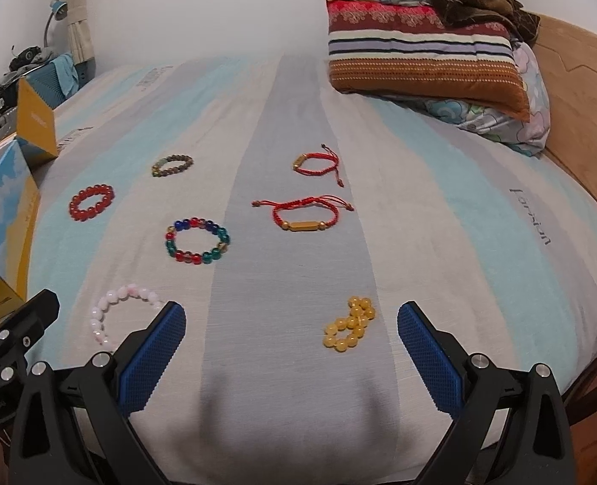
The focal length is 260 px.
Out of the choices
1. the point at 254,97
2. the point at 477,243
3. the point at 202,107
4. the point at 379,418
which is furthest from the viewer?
the point at 254,97

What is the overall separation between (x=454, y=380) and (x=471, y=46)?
0.866 metres

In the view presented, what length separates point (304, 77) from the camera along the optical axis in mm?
775

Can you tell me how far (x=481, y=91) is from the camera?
0.511 metres

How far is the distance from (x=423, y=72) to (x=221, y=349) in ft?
2.637

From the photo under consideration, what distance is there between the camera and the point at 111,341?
16.4 cm

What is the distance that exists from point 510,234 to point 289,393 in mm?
355

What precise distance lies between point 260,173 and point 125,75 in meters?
1.089

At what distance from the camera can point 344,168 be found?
362 millimetres

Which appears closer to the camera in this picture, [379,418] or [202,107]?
[379,418]

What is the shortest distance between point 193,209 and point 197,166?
98 millimetres

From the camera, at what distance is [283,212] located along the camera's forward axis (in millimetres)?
286

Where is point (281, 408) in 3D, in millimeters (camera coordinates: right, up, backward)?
(-11, -116, -156)

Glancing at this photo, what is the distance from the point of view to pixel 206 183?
0.313 m

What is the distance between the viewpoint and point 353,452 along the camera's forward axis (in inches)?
5.27

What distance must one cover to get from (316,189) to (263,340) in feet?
0.650

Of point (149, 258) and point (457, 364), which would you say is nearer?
point (457, 364)

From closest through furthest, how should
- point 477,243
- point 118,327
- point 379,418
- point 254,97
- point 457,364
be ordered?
point 457,364
point 379,418
point 118,327
point 477,243
point 254,97

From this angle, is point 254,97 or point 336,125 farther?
point 254,97

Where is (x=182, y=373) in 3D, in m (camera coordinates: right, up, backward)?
(-0.086, -0.098, -0.164)

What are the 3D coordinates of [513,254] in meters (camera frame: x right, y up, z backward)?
(0.288, -0.019, -0.263)

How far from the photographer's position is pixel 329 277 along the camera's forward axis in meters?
0.234

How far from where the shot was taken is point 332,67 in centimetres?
70.1
